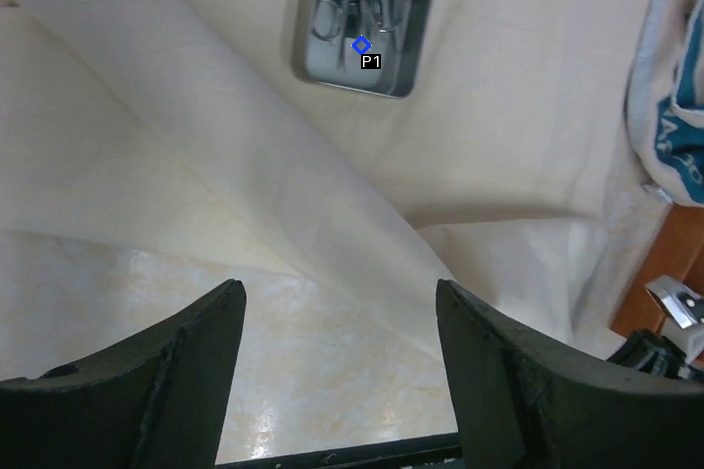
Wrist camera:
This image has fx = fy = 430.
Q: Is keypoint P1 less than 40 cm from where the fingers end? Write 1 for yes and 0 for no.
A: 1
